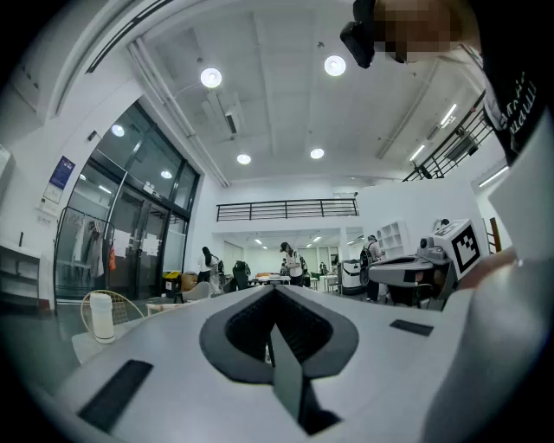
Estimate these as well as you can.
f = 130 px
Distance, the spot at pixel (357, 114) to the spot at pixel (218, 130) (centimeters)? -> approx. 476.5cm
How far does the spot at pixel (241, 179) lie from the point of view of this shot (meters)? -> approx. 5.638m
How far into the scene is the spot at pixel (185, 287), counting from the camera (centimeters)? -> approx. 307.1cm
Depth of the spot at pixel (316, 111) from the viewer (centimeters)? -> approx. 341.0cm
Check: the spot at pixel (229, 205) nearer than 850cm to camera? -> yes
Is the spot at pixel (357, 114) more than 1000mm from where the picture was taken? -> yes
